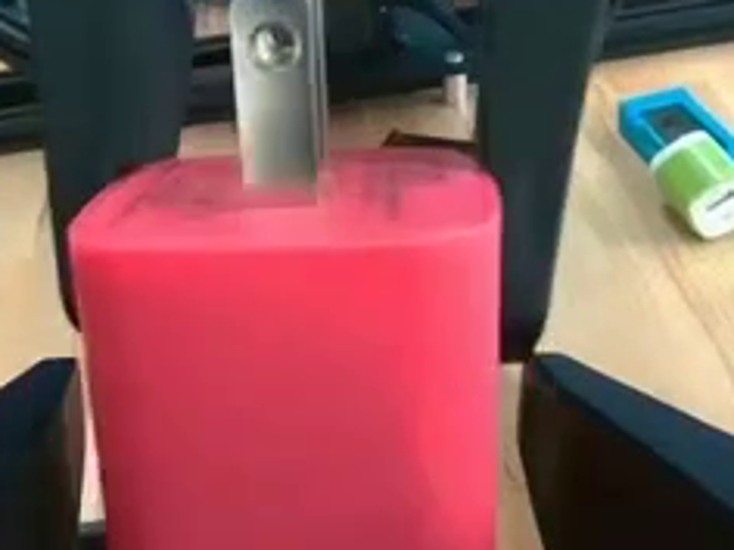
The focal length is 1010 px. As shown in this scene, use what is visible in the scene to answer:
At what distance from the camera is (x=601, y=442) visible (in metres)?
0.091

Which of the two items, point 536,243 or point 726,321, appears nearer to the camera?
point 536,243

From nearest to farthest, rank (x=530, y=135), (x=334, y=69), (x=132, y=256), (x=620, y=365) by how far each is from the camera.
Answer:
(x=132, y=256), (x=530, y=135), (x=620, y=365), (x=334, y=69)

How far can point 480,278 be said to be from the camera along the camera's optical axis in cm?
7.6

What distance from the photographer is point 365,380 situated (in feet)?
0.247

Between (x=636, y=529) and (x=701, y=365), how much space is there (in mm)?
315

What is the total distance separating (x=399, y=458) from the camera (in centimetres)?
7.7

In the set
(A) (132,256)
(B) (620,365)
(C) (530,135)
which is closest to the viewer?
(A) (132,256)

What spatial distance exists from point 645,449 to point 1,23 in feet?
1.653

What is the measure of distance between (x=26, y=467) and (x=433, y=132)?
45.8 centimetres

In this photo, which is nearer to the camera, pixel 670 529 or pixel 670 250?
pixel 670 529

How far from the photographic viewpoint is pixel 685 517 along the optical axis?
80 millimetres

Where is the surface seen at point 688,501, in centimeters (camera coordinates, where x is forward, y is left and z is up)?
(8.0, -2.3, -1.7)

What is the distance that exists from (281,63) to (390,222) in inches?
0.62

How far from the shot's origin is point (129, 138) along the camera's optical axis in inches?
3.79

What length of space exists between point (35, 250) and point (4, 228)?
3.1cm

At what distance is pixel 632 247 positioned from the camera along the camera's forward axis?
44.2cm

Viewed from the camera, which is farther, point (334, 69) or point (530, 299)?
point (334, 69)

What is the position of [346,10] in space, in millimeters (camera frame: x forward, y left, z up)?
(538, 12, 142)

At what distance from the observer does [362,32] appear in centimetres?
54.5

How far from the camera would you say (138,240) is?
73 millimetres

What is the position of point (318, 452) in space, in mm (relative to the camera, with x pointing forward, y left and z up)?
(77, 4, -13)
